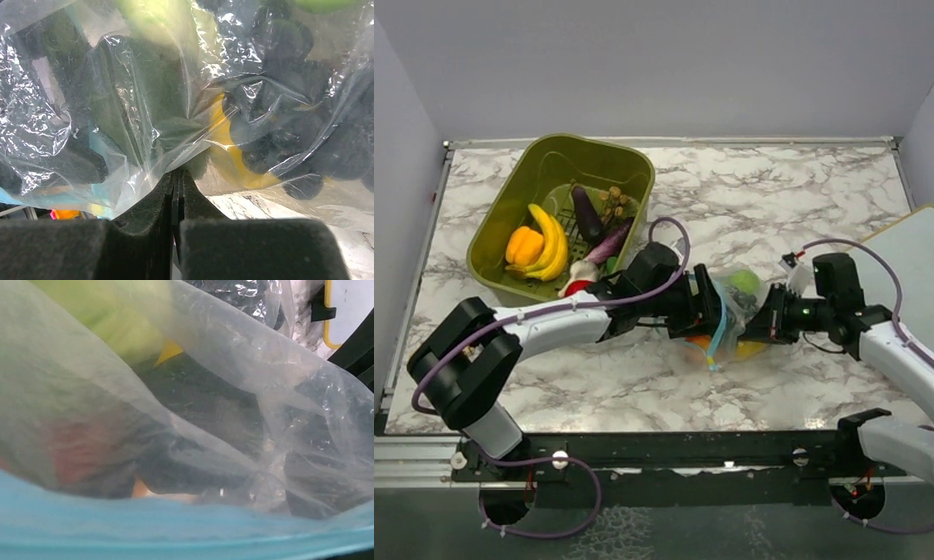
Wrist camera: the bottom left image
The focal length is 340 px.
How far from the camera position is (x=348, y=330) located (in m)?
0.413

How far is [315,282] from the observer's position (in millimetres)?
400

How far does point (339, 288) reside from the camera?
37.6 cm

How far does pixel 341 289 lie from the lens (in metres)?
0.377
